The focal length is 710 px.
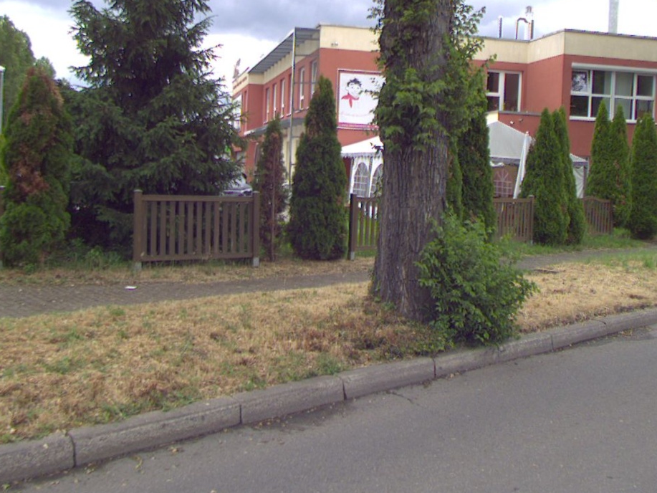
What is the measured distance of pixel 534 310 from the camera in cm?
802

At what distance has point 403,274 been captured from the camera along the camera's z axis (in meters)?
6.63

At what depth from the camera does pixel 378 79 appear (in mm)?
6671

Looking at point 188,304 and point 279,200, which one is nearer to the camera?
point 188,304

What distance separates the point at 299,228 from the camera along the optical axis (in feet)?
39.1

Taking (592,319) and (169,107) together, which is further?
(169,107)

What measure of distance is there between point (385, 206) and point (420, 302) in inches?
36.3

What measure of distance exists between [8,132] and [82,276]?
210 cm

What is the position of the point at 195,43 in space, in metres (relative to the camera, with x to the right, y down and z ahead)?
(-2.37, -3.48, 12.39)

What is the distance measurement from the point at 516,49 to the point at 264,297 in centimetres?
2402

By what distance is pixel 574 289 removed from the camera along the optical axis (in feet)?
31.1

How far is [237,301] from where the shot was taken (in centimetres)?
721

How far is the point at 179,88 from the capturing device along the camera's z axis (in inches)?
438

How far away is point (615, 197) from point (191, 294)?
13840 millimetres

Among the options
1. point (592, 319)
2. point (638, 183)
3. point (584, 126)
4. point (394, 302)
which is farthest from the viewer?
point (584, 126)

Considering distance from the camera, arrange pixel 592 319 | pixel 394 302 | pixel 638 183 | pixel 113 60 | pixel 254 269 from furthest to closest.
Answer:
pixel 638 183 → pixel 113 60 → pixel 254 269 → pixel 592 319 → pixel 394 302

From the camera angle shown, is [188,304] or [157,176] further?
[157,176]

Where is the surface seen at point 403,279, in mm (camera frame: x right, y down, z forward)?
(677, 282, 6626)

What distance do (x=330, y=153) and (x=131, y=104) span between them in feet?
11.2

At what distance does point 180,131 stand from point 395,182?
19.8 ft

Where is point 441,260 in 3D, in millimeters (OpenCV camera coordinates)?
(1021, 118, 6545)

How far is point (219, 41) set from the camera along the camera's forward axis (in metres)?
11.9

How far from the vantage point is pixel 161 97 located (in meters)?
10.8
